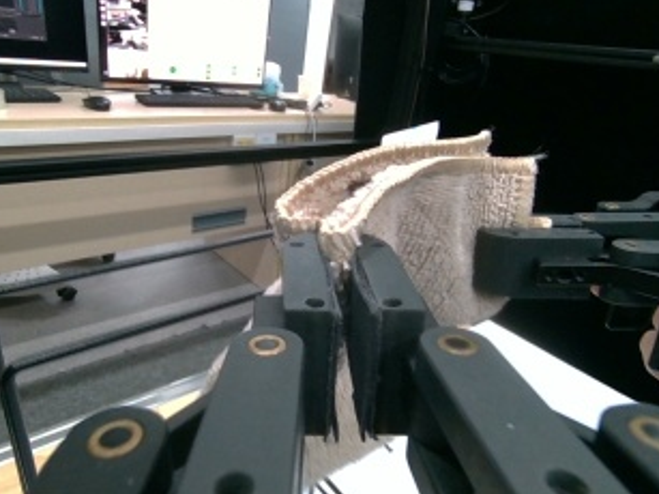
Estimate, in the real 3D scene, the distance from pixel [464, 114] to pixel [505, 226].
146 cm
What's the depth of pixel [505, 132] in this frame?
144 cm
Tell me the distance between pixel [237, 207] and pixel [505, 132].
90 cm
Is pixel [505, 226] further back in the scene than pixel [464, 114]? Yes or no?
no
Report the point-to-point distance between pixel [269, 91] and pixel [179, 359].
114 cm
